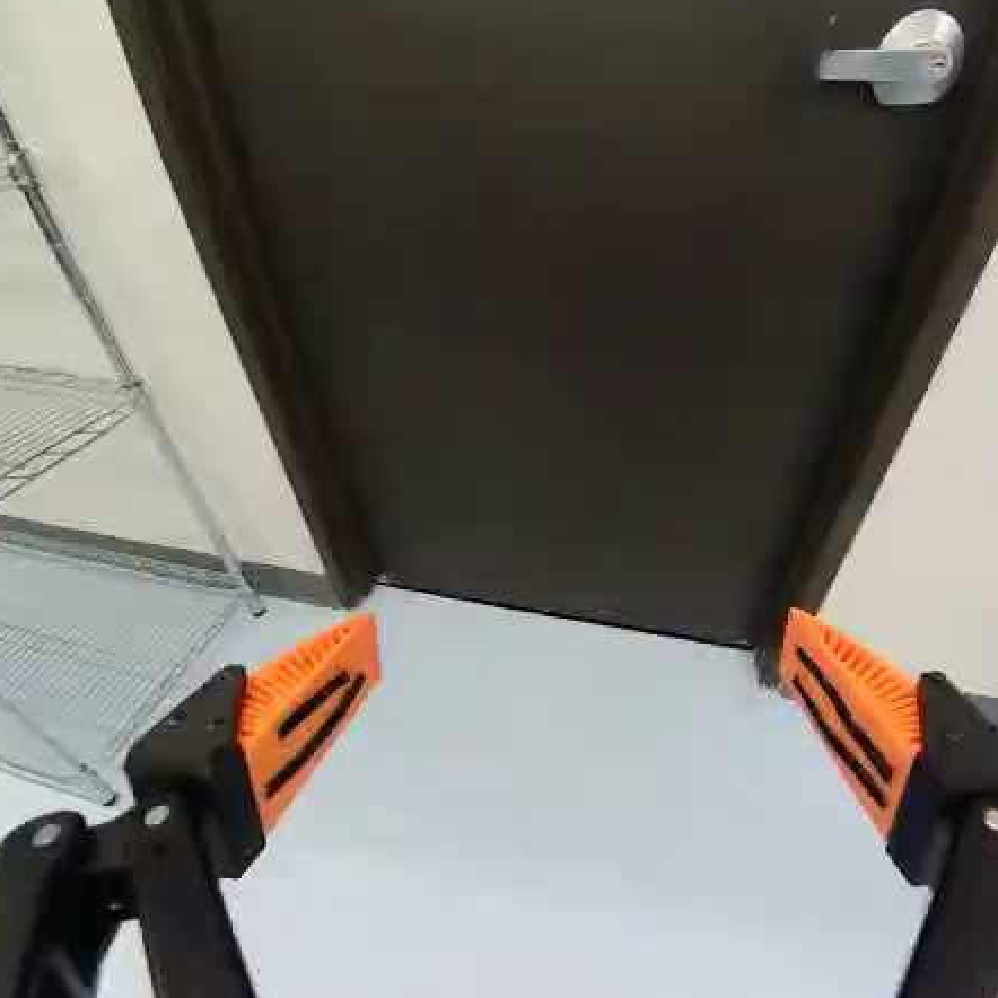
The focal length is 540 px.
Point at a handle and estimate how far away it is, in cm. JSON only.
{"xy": [908, 57], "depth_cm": 53.0}
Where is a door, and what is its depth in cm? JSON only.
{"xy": [549, 278], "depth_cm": 77.0}
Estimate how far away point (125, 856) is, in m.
0.10
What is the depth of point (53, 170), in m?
0.79
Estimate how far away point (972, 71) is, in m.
0.54
